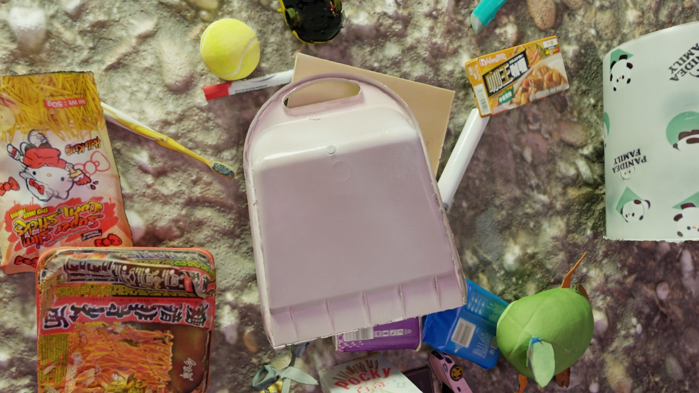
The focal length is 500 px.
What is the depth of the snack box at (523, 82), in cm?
66.2
